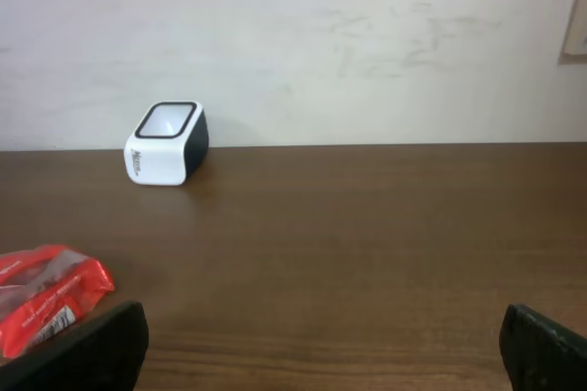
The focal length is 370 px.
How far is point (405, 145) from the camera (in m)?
0.62
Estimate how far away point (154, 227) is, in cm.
43.6
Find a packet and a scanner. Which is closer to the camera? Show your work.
Packet: pixel (33, 295), depth ≈ 28.5 cm
Scanner: pixel (168, 143), depth ≈ 50.5 cm
Comparison: 28.5 < 50.5
Answer: packet
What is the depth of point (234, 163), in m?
0.58
